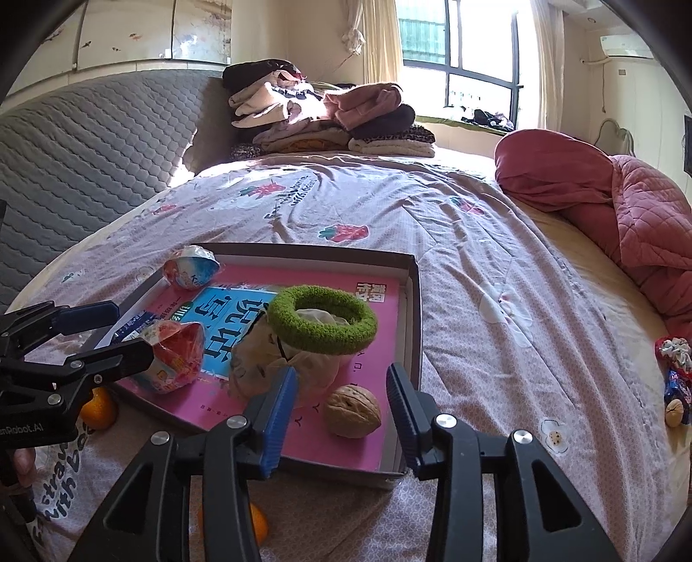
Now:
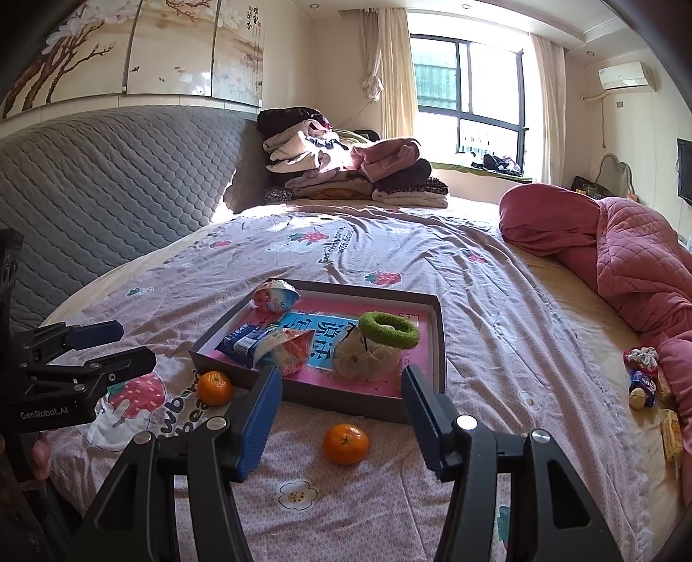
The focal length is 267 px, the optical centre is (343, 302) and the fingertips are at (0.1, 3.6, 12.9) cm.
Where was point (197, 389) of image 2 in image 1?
[81, 408]
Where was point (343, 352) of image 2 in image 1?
[244, 358]
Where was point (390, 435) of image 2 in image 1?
[311, 511]
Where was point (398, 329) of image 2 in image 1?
[339, 316]
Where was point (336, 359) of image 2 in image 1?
[235, 370]
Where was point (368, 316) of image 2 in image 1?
[283, 295]
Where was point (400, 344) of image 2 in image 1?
[334, 348]
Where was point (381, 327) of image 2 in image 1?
[299, 317]
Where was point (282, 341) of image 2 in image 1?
[152, 343]
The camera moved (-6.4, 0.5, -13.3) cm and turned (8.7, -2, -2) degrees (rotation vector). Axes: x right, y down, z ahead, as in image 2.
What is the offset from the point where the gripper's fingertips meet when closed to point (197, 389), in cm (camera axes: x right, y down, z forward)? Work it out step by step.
Same point in image 1: (81, 408)
Lens distortion: too large to triangulate
Depth by eye: about 25.4 cm
Right of the camera: about -16.3 cm
Down from the camera: about 9.7 cm
From the fingertips = (right, down, depth) - fingertips = (-16.3, 9.7, 25.4) - (0.1, 3.6, 12.9) = (-16.4, 6.1, 12.5) cm
Between the fingers? no
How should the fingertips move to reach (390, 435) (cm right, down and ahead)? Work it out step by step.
Same point in image 1: (311, 511)
Lens distortion: too large to triangulate
Depth by eye: about 23.2 cm
Right of the camera: about 4.5 cm
Down from the camera: about 12.9 cm
From the fingertips = (right, down, depth) - fingertips = (4.5, 12.9, 23.2) - (0.1, 3.6, 12.9) = (4.4, 9.3, 10.3) cm
Between the fingers? no
